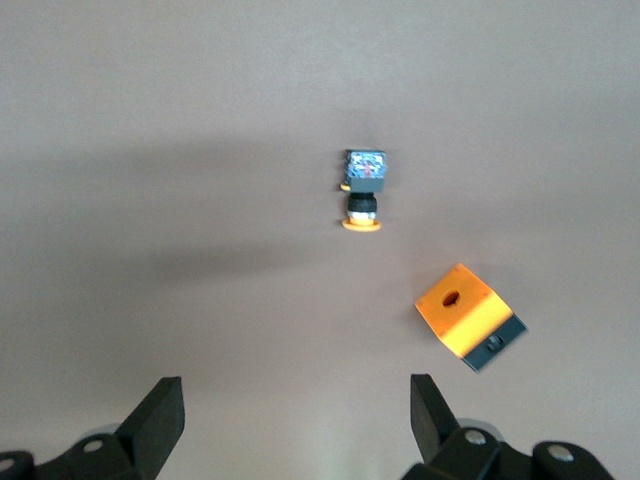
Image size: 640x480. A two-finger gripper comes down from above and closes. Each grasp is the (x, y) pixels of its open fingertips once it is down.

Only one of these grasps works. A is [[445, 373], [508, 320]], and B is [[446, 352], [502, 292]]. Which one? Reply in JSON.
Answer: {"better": "B", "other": "finger_hits_object"}

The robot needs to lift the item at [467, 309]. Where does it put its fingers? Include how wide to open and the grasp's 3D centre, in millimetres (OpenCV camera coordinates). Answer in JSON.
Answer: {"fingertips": [[439, 347], [504, 291]], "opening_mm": 90, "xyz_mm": [158, 83, 409]}

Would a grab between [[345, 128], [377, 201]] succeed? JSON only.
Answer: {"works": false, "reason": "blocked"}

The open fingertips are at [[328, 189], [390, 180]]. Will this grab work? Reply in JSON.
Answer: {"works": true}

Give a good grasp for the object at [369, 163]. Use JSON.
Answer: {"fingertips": [[333, 168], [390, 168]]}

